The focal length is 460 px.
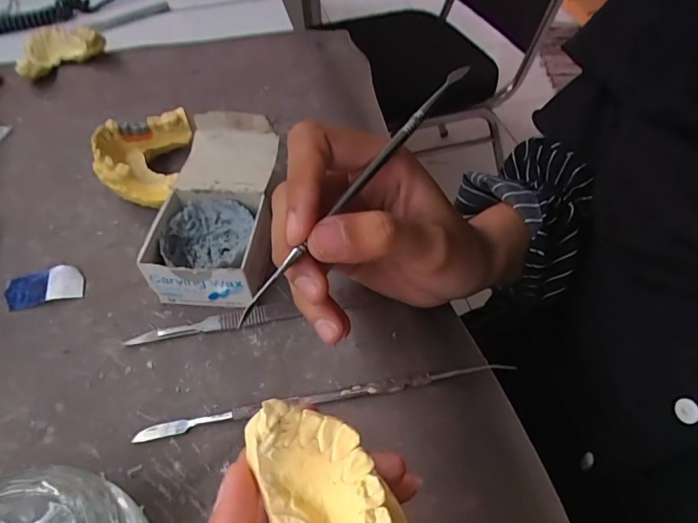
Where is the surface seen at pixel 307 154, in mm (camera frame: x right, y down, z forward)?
(-16, -41, 176)

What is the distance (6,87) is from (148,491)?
0.38 m

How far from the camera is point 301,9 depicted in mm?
1375

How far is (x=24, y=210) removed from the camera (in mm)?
300

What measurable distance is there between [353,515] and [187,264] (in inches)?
7.14

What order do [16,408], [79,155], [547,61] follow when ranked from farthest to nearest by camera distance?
[547,61] > [79,155] > [16,408]

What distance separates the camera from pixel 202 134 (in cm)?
28.7

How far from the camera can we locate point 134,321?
248mm

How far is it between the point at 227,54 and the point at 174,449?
35.9 cm

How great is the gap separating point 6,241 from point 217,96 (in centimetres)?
21.9

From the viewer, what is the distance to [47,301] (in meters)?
0.26

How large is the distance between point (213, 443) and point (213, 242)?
0.11 m

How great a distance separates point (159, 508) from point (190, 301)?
0.328ft

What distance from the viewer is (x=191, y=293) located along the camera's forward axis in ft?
0.80

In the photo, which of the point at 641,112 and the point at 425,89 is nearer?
the point at 641,112

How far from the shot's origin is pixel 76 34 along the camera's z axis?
411 mm

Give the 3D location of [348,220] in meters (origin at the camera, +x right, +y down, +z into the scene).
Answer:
(0.000, -0.015, 0.172)

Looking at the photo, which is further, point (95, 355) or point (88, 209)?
point (88, 209)

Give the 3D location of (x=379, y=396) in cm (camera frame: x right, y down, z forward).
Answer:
(1.4, 6.3, 21.5)

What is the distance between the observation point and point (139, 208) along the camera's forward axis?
298 millimetres

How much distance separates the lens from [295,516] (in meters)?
0.11

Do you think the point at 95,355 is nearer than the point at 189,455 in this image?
No

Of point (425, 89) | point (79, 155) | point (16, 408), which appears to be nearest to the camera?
point (16, 408)
